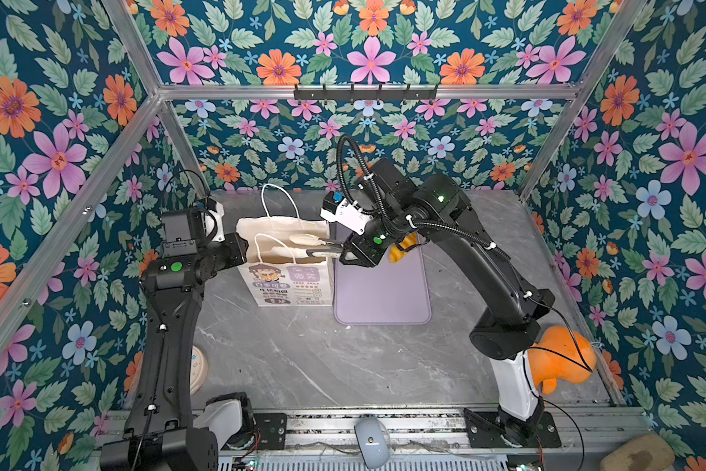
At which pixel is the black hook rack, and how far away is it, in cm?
(300, 93), 93.2 cm
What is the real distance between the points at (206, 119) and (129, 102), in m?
0.213
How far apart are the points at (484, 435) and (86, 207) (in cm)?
98.0
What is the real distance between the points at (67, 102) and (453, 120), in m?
0.972
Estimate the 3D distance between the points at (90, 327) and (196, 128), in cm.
62.9
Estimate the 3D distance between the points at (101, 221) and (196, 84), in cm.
44.5
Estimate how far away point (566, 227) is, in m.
1.044
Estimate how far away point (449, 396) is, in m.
0.807
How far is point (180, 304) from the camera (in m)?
0.465
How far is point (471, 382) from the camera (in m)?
0.828
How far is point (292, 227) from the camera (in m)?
0.832
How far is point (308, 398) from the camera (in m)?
0.809
